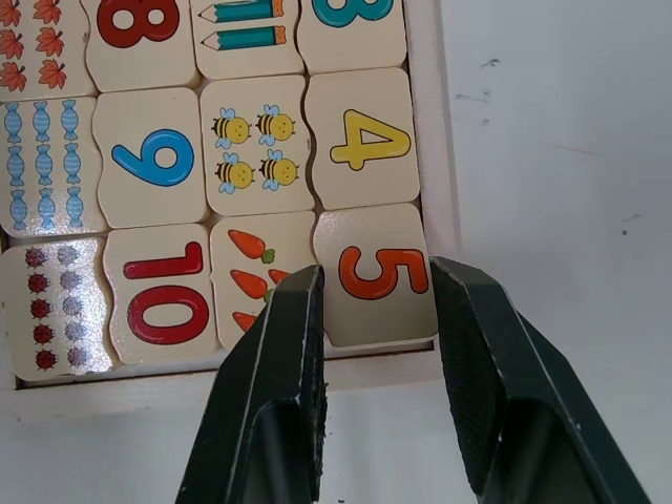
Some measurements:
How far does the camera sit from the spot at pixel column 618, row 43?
It's about 111 mm away.
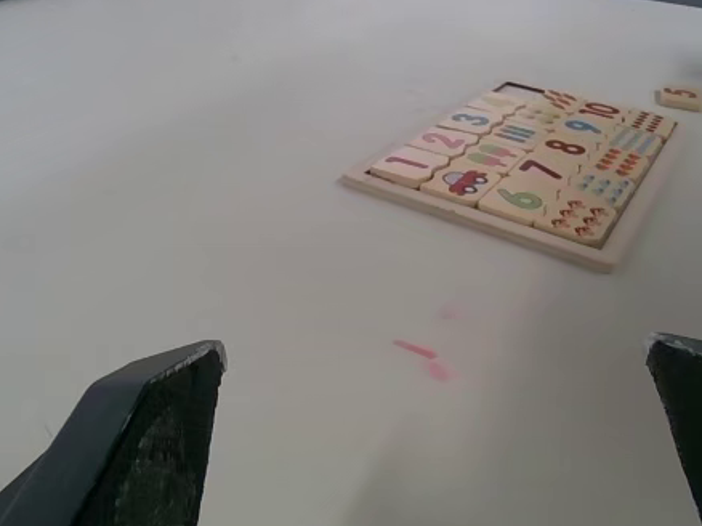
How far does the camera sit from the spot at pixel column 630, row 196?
It's about 301 mm away.
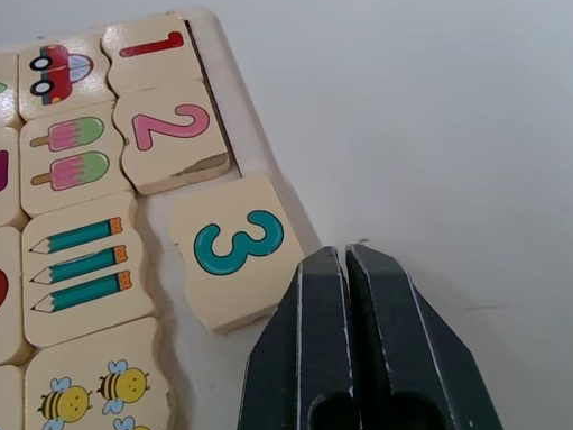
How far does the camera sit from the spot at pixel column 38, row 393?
It's about 87 mm away.
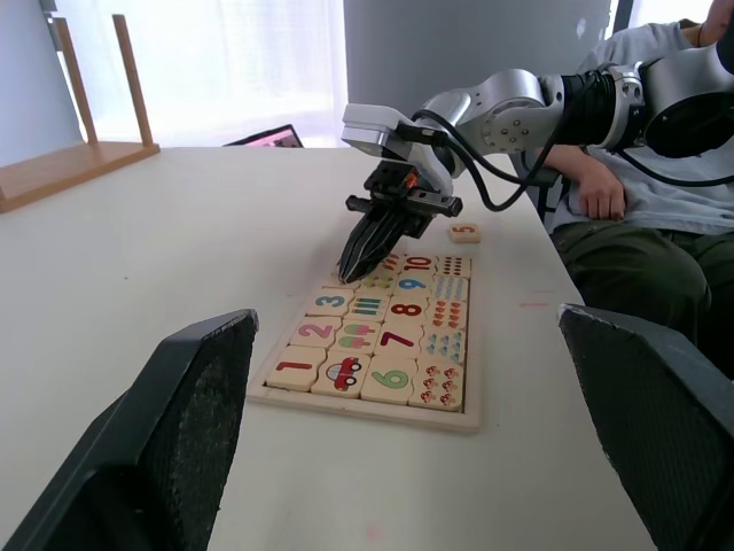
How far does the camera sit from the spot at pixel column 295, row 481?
It's about 207 mm away.
